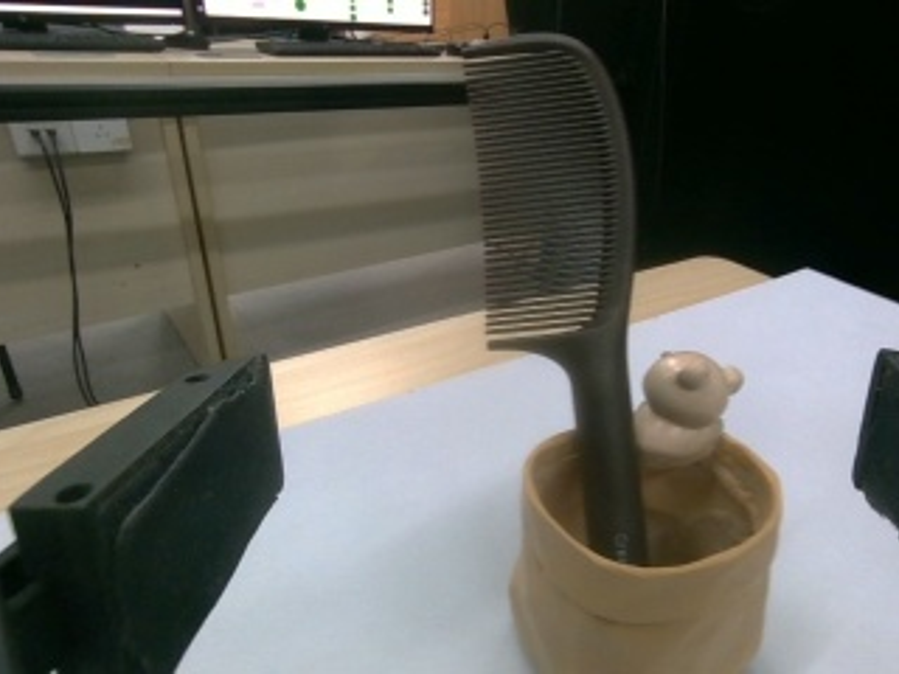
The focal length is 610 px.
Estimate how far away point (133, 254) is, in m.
1.22
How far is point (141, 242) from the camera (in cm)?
122.0
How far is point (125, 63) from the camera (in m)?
1.05
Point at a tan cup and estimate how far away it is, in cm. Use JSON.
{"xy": [655, 619], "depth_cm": 15.8}
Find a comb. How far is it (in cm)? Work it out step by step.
Location: (549, 124)
Endpoints: (487, 307), (627, 295)
Size in pixels = sqrt((627 - 487)**2 + (307 - 295)**2) = 141 px
Physical size ~ 4.5 cm
Distance = focal length * physical size / size in pixels = 610 * 4.5 / 141 = 19.5 cm
